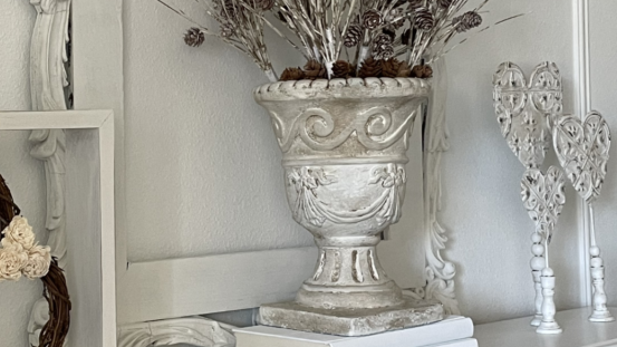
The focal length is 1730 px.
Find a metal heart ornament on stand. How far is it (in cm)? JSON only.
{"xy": [587, 183], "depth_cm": 204.4}
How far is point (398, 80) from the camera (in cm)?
172.3
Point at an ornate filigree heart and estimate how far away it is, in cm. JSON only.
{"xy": [527, 108], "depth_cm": 200.7}
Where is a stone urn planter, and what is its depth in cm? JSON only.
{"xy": [347, 196], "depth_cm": 172.9}
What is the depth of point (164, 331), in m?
1.757
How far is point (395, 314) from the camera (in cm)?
172.0
